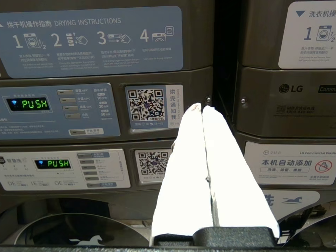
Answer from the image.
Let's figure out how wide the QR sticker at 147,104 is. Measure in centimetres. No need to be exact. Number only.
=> 10
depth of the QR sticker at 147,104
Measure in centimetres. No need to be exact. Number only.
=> 41
